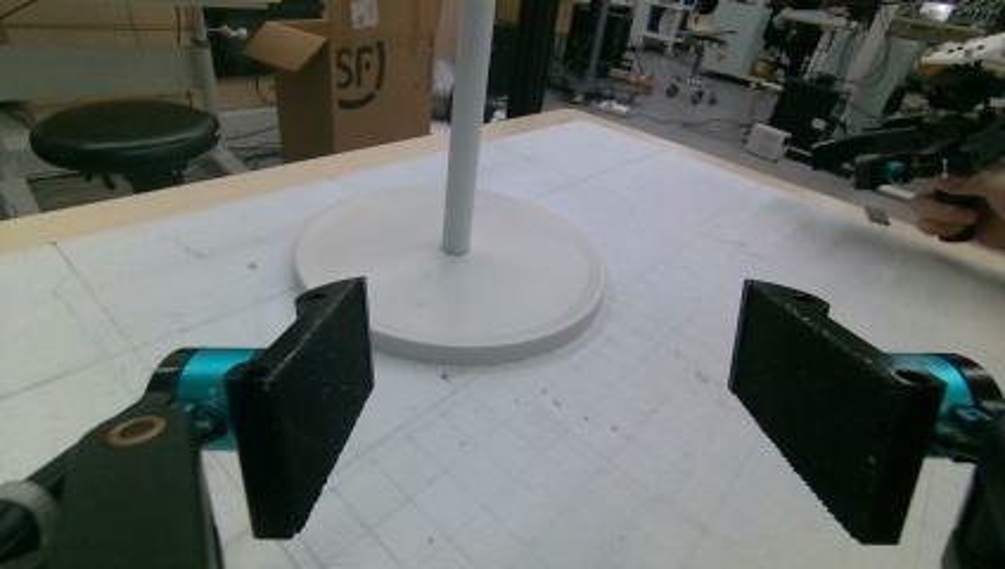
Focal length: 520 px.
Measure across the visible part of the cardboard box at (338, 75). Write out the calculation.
Actual size ≈ 57.5 cm
Edges: (276, 88), (432, 57)
Size in pixels = sqrt((432 - 276)^2 + (88 - 57)^2) = 159 px
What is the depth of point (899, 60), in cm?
286.4
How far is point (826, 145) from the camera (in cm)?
49.0
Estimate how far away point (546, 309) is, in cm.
30.9
